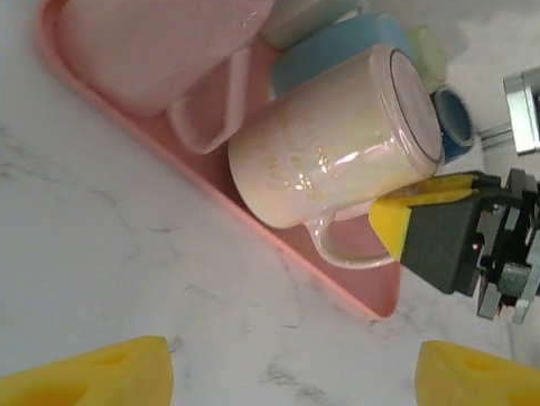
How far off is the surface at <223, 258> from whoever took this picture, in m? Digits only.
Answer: 0.308
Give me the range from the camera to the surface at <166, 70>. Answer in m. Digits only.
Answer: 0.239
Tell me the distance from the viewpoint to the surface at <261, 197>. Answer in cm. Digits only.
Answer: 29.2
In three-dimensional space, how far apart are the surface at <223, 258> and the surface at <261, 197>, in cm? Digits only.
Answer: 5.3
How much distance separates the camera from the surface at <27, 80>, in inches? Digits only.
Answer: 9.6
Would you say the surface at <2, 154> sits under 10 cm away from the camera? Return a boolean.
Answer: False
